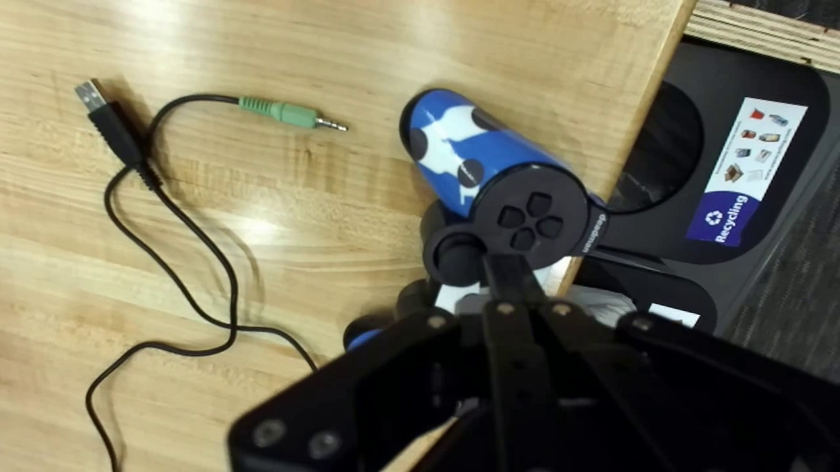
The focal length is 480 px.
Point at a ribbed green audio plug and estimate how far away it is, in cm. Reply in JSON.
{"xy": [289, 115], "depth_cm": 22.0}
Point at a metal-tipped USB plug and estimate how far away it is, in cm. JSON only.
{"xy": [121, 134], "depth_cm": 23.2}
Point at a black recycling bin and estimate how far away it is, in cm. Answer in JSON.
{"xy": [768, 196], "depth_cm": 67.5}
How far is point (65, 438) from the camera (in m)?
0.362
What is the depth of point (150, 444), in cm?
34.9
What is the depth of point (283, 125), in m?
0.232
